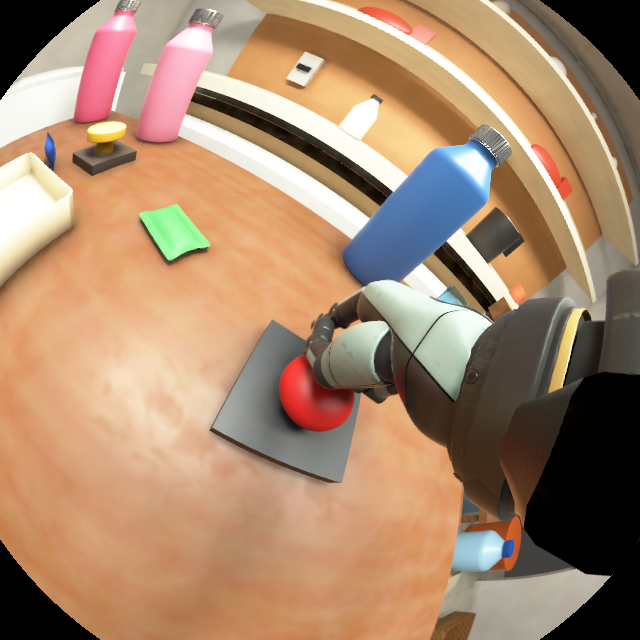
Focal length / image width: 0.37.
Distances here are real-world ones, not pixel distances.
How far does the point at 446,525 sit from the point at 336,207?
0.888 meters

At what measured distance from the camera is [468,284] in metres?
1.066

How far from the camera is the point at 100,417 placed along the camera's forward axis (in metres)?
0.102

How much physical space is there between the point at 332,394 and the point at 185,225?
233 mm

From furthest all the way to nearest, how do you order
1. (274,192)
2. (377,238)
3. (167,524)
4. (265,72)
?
(265,72) → (274,192) → (377,238) → (167,524)

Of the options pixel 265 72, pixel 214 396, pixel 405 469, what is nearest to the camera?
pixel 214 396

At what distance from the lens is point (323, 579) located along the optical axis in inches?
4.25

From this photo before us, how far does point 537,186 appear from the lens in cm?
69.9

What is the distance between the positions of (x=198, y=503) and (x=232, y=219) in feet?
1.055

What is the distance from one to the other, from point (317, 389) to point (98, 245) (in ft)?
0.850

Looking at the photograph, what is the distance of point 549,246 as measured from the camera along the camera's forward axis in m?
1.065

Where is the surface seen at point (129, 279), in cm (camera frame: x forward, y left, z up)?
(16.5, 17.8, 3.8)

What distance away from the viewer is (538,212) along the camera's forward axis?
96.6 cm

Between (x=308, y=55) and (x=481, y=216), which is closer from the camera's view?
(x=308, y=55)

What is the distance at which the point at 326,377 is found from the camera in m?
0.116

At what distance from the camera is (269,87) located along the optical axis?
0.930 m

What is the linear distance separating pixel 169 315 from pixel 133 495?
0.489 ft

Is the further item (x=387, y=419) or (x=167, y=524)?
(x=387, y=419)

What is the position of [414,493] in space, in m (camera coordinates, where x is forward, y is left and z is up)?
(0.203, -0.110, -0.201)

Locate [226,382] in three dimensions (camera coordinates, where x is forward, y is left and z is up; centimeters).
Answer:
(17.6, 7.6, -5.1)

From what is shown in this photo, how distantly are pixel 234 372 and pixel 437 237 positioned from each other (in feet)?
0.978

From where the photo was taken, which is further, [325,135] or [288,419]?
[325,135]

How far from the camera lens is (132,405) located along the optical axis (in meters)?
0.122
